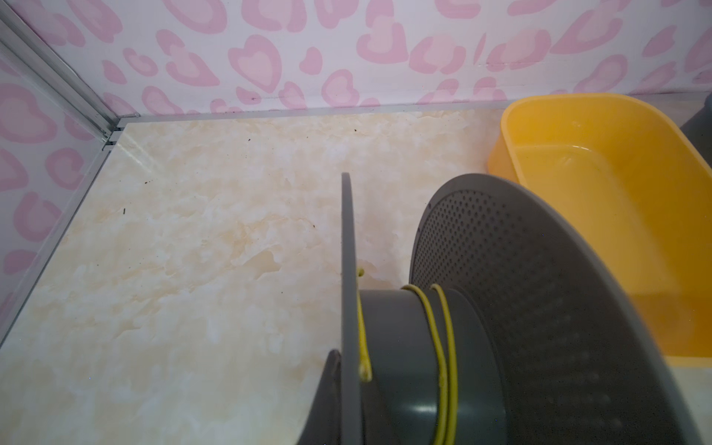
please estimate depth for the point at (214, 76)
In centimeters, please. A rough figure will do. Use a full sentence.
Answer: The point at (214, 76) lies at roughly 37 centimeters from the camera.
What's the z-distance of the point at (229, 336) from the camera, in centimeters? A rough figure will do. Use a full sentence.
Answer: The distance between the lens and the point at (229, 336) is 25 centimeters.
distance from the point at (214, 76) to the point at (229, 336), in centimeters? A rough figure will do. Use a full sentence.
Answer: The distance of the point at (214, 76) from the point at (229, 336) is about 34 centimeters.
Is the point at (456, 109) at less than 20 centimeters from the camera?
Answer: no
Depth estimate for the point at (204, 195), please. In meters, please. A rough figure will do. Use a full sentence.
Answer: The distance from the camera to the point at (204, 195) is 0.33 meters.
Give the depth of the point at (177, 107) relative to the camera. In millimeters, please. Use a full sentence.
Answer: The point at (177, 107) has a depth from the camera of 416 millimeters.
